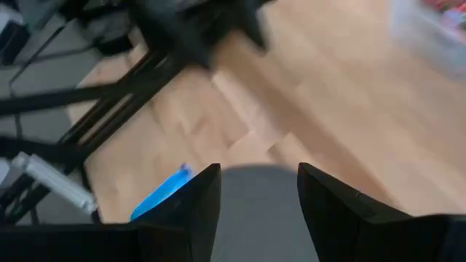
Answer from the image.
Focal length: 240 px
| the blue bar at (162, 191) depth value | 0.379 m |
| required lateral move for the blue bar at (162, 191) | left |
